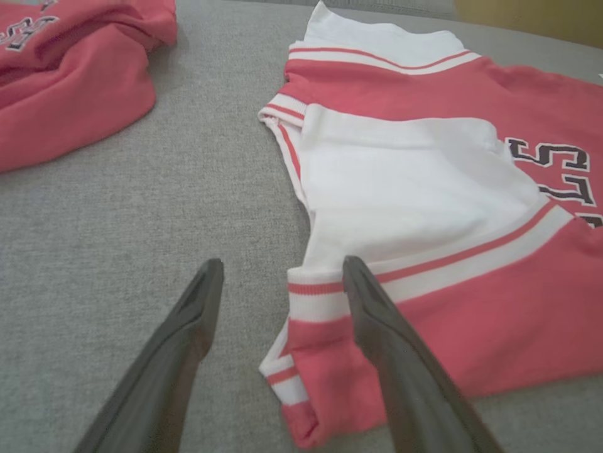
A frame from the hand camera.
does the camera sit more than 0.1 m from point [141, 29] Yep
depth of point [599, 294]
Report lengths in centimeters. About 14.8 cm from the camera.
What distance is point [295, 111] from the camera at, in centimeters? The depth is 18.3 cm.
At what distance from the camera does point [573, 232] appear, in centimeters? Estimated at 16.3 cm.
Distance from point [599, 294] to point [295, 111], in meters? 0.180 m or so.
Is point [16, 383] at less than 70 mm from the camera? Nope
